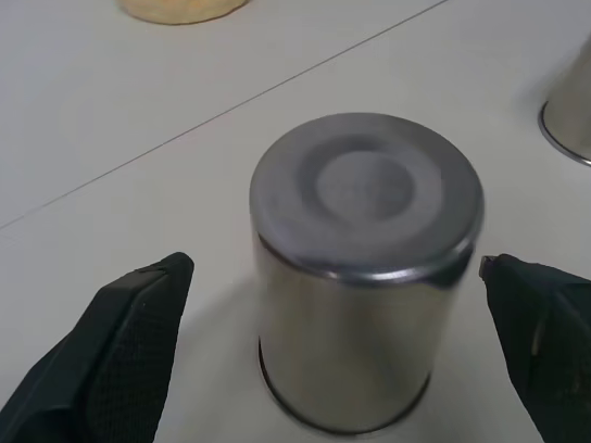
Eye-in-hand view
Prompt: I need to know if the cup at (362, 276) is closer than 200 mm to the camera. (yes/no)
If it isn't there, say "unknown".
Response: yes

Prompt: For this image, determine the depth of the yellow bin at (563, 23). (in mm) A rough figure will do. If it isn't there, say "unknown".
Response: unknown

Prompt: depth from camera for the spot at (328, 423)
(in mm) A rough figure will do.
Response: 127 mm

